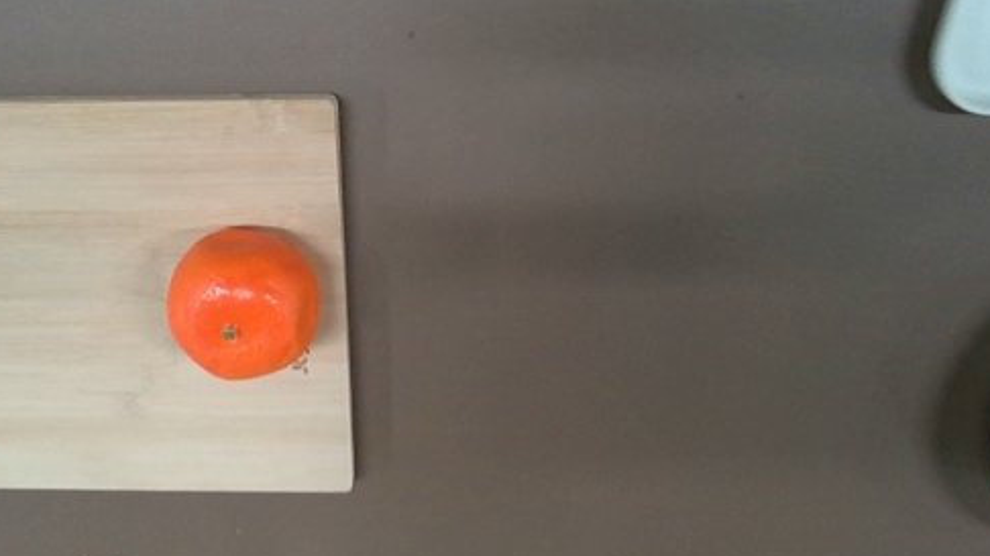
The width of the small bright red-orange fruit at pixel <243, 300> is 7 cm.
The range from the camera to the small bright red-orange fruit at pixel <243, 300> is 37 cm.
